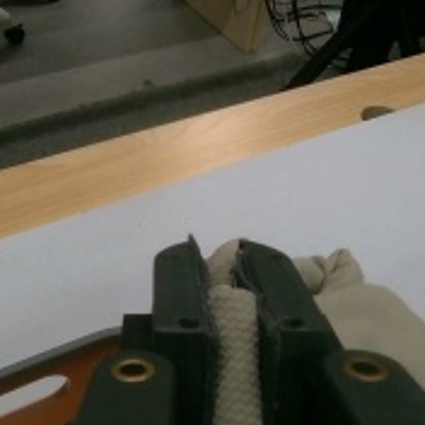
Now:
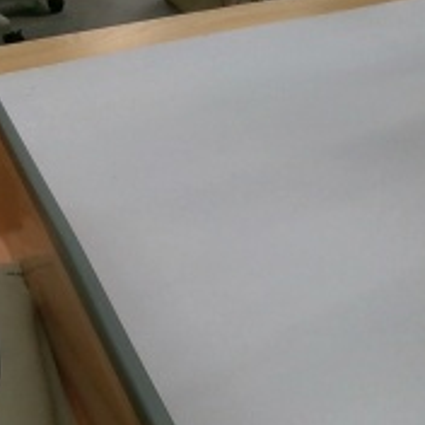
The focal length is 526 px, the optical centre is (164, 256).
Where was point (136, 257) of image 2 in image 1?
out of view
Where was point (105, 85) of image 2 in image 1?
[208, 218]
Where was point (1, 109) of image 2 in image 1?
hidden
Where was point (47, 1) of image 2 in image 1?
out of view
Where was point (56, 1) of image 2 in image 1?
out of view
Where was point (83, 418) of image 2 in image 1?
out of view
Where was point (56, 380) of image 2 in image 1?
out of view
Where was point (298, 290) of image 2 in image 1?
out of view
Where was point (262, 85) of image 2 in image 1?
[355, 215]
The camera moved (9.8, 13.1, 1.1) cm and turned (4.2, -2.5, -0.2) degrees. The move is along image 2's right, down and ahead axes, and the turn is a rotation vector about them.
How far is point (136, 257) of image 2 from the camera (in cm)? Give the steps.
Match in image 1: out of view, so can't triangulate
Estimated depth ≈ 27.6 cm
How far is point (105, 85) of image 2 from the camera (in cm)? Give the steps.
Match in image 1: (208, 218)
Lens distortion: small
Without the rotation = (208, 218) rotated by (-4.2, 2.5, 0.2) degrees = (231, 257)
Shift in y = 257 − 85 = 172 px
Pixels from centre = 257 − 256 = 1 px
Depth = (focal length × move down − pixels from centre × move ahead) ÷ shift = (526 × 13.1 − 1 × 1.1) ÷ 172 = (6890.6 − 1.1) ÷ 172 = 6889.5 ÷ 172 = 40.1 cm
